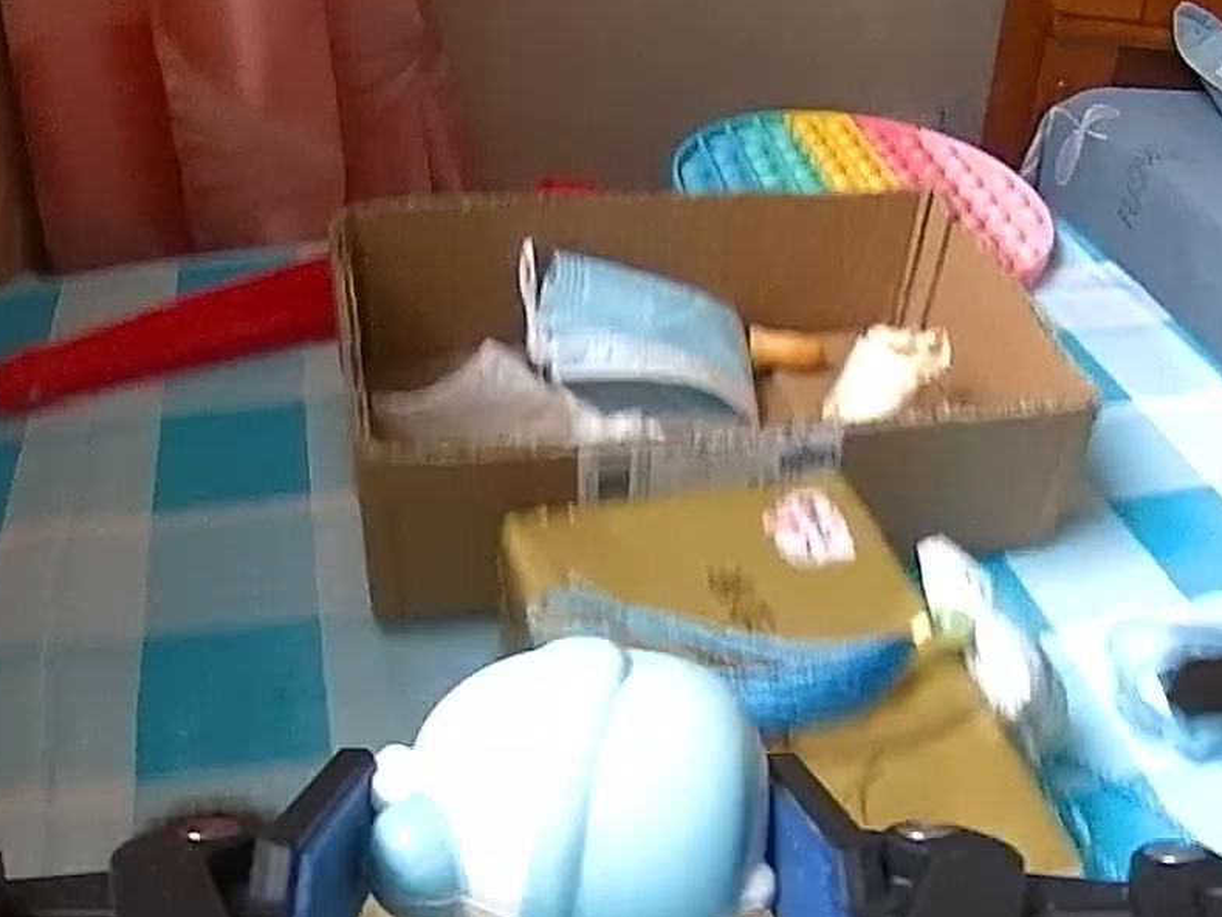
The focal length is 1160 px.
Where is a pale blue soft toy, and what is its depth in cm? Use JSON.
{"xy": [570, 815], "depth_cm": 12.5}
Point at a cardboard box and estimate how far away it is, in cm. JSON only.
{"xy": [425, 276], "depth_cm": 40.6}
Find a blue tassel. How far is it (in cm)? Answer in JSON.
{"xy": [795, 682], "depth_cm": 23.5}
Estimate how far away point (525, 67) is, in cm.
115.8
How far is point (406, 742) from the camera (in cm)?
30.6
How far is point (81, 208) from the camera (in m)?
0.608
